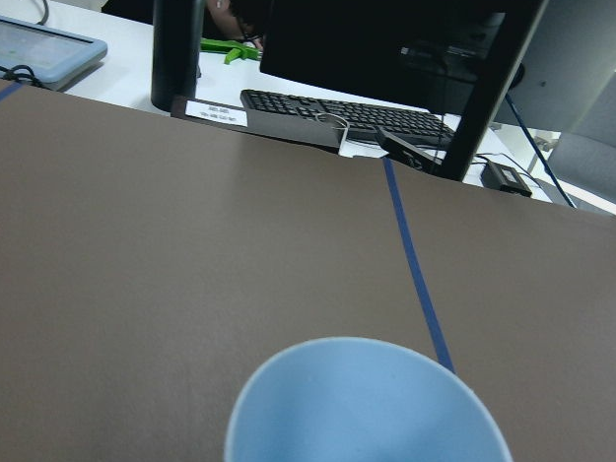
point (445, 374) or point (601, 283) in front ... point (445, 374)
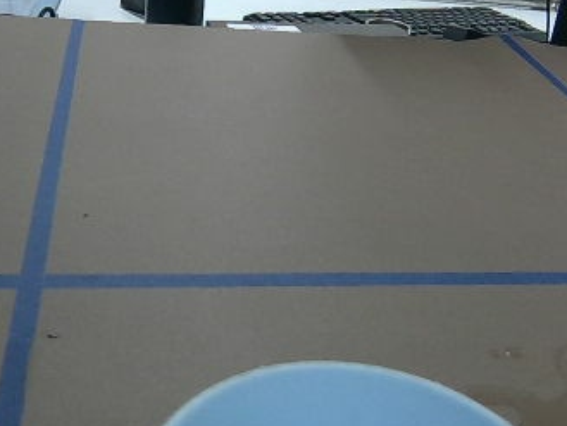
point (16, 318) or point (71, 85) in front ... point (16, 318)
